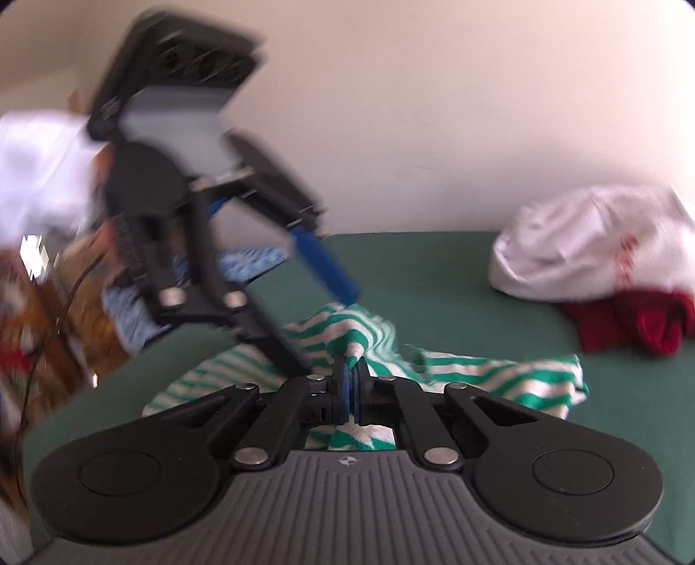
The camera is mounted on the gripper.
[request] I need to know which is nearer the camera, the surface at <440, 225> or the surface at <194, 151>.
[reply] surface at <194, 151>
[request] What is the depth value of the surface at <127, 202>? I need it in mm. No need to be exact. Leave out the unit.
[reply] 105
[request] How far does the camera sit from the surface at <499, 402>? I need it in mm. No need to be exact. Leave out the unit.
[reply] 77
